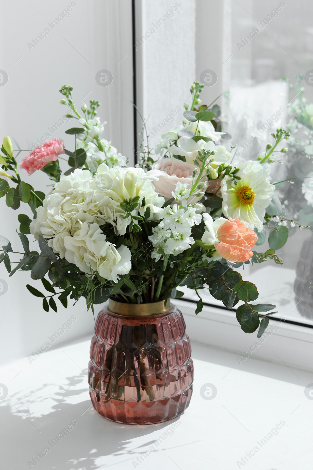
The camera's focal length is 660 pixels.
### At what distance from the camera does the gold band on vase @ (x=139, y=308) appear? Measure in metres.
0.939

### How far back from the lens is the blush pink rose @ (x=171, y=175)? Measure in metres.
0.891

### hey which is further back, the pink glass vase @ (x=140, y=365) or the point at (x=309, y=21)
point at (x=309, y=21)

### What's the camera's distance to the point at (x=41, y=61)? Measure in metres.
1.158

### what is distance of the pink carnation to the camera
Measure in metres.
0.939

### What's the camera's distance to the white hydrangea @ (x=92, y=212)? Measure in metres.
0.843

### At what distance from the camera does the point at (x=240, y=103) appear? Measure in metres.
1.218

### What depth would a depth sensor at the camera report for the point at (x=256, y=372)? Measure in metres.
1.142

